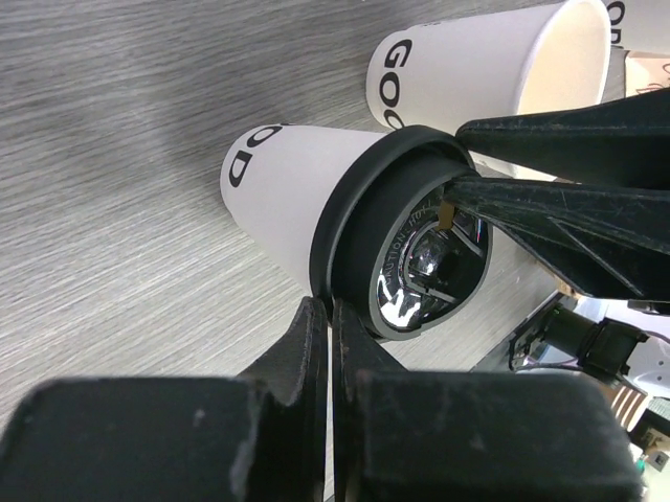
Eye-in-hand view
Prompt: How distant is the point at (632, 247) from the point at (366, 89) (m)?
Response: 0.180

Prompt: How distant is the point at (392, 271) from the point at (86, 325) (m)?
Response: 0.159

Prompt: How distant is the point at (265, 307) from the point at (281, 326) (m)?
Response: 0.024

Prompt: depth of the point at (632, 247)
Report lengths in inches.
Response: 5.1

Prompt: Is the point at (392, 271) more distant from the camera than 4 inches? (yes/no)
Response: yes

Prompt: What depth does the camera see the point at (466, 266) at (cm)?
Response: 17.0

